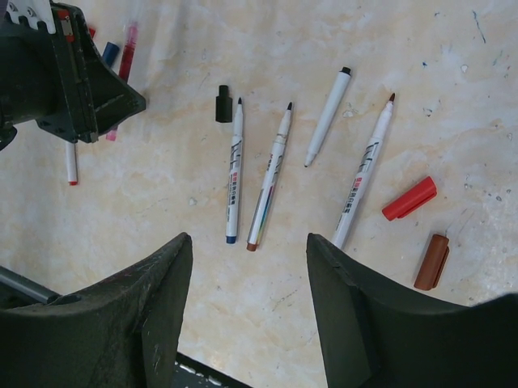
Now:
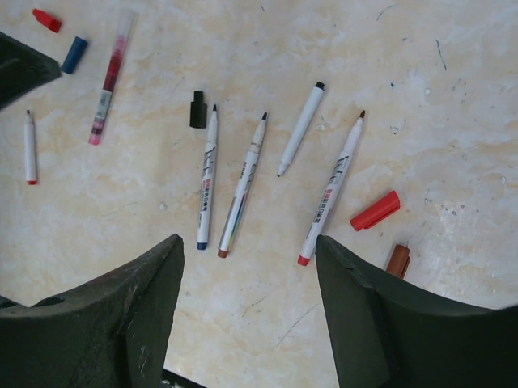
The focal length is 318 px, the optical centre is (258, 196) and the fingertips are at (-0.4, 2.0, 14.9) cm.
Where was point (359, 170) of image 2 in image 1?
[391, 156]
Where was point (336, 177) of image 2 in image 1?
[365, 165]
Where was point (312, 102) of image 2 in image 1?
[339, 88]
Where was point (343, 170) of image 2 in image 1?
[373, 157]
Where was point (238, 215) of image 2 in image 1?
[266, 208]
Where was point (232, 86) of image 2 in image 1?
[257, 79]
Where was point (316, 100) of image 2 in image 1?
[342, 86]
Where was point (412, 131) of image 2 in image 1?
[448, 112]
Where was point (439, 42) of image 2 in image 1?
[477, 13]
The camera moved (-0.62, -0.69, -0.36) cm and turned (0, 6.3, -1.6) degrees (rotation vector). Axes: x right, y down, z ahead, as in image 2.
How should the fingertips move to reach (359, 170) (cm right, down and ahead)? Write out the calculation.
Same point in image 1: (391, 156)
Lens distortion: small
With the camera's turn undone = (391, 156) rotated by (0, -6.3, 1.6) degrees = (353, 161)
Disparity in y = 161 - 170 = -9 px, too small to triangulate
Estimated depth ~ 25.7 cm
Right of the camera = (x - centre x) * depth / focal length = (359 - 258) * 25.7 / 318 = 8.2 cm
Down from the camera = (y - centre y) * depth / focal length = (170 - 196) * 25.7 / 318 = -2.1 cm
Offset = (right, down, depth) - fingertips = (8.2, -2.1, 25.7) - (-0.4, 2.0, 14.9) = (8.6, -4.1, 10.8) cm
Between the fingers? no
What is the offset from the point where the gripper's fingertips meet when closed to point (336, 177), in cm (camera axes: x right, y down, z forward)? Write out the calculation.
Same point in image 1: (365, 165)
Lens distortion: small
With the camera's turn undone = (365, 165) rotated by (0, -6.3, 1.6) degrees = (328, 168)
Disparity in y = 168 - 177 = -9 px, too small to triangulate
Estimated depth ~ 25.5 cm
Right of the camera = (x - centre x) * depth / focal length = (336 - 258) * 25.5 / 318 = 6.3 cm
Down from the camera = (y - centre y) * depth / focal length = (177 - 196) * 25.5 / 318 = -1.5 cm
Offset = (right, down, depth) - fingertips = (6.3, -1.5, 25.5) - (-0.4, 2.0, 14.9) = (6.7, -3.5, 10.6) cm
Between the fingers? no
